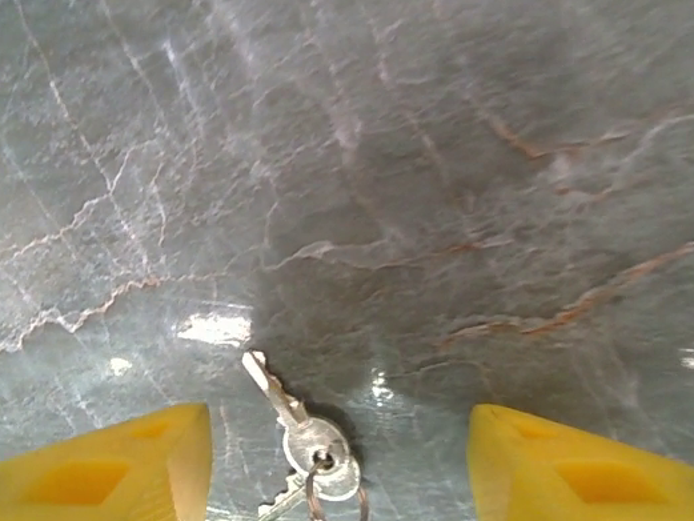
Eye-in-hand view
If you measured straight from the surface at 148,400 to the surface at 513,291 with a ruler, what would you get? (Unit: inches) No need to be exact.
about 3 in
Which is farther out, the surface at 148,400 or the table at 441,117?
the surface at 148,400
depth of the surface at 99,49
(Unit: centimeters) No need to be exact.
about 10 cm
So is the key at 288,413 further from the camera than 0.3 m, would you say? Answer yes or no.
no
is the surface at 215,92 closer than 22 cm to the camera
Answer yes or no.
yes
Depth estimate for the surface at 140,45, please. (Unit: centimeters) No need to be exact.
about 9 cm
